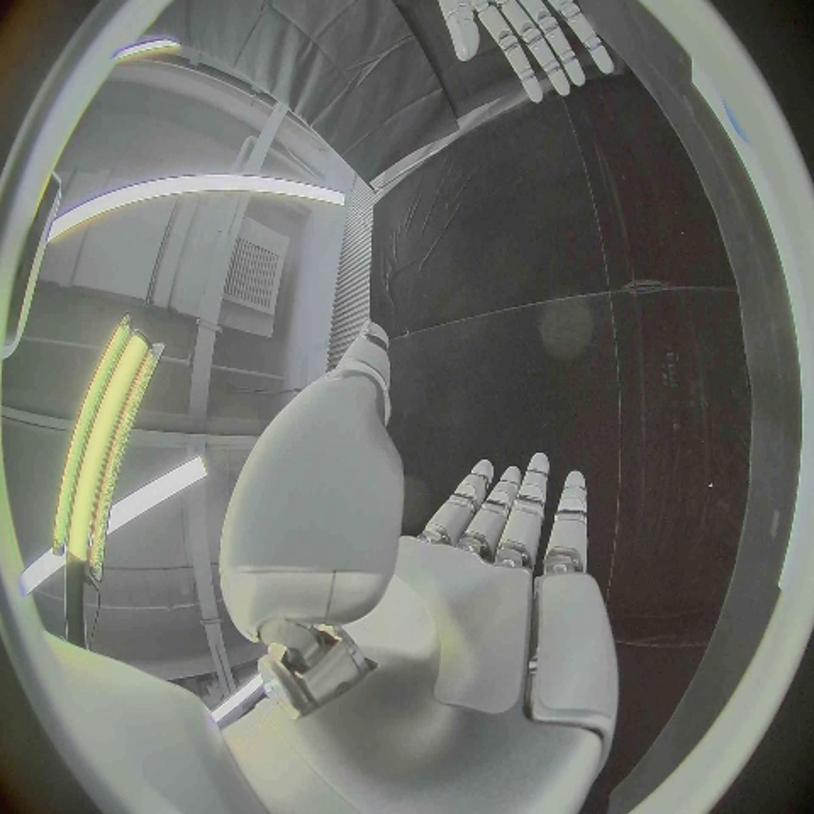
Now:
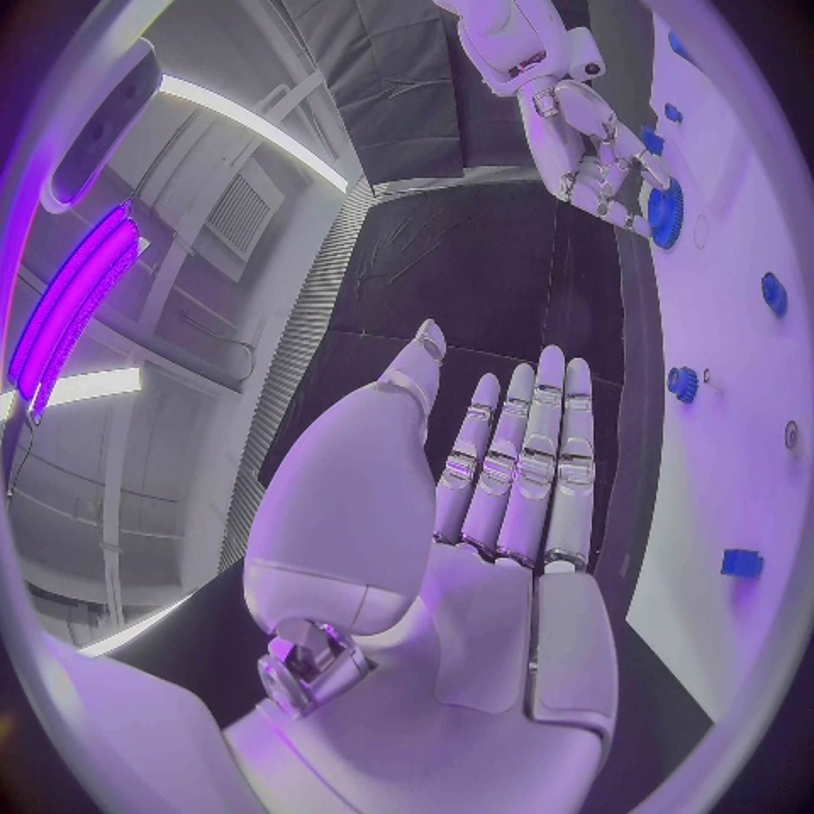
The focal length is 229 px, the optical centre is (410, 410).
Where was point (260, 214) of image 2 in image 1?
[272, 265]
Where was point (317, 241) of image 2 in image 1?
[334, 263]
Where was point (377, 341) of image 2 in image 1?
[425, 335]
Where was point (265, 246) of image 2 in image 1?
[286, 291]
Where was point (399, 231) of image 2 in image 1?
[412, 213]
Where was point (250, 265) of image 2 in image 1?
[278, 315]
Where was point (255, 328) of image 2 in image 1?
[299, 370]
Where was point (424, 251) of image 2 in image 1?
[446, 221]
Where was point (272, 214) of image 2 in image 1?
[283, 259]
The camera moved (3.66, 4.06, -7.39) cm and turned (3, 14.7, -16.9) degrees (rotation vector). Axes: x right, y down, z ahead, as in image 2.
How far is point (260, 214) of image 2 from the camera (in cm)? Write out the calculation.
Match in image 1: (272, 265)
Lens distortion: too large to triangulate
Depth ≈ 150.1 cm
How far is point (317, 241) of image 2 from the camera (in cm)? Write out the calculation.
Match in image 1: (334, 263)
Lens distortion: too large to triangulate
Depth ≈ 154.6 cm
